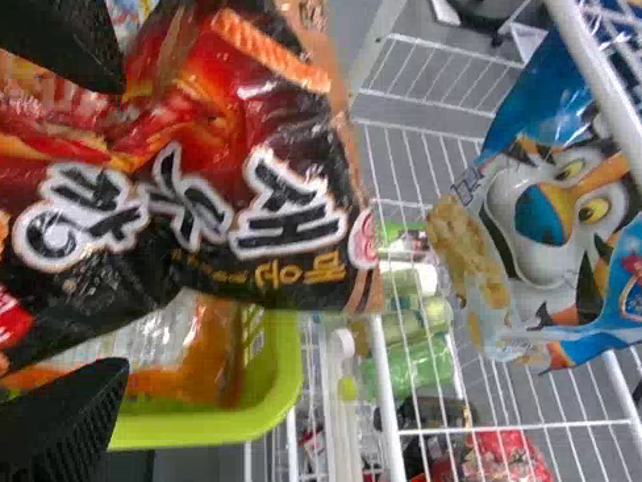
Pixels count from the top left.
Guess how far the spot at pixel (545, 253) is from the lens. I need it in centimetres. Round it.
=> Looks like 40 centimetres.
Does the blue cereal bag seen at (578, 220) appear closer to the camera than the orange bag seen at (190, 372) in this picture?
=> no
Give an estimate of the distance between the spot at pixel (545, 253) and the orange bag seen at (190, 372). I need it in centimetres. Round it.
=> They're about 29 centimetres apart.
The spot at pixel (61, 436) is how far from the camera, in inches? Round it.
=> Close to 5 inches.
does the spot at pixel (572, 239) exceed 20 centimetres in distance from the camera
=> yes
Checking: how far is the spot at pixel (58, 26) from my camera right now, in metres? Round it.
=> Approximately 0.12 metres.
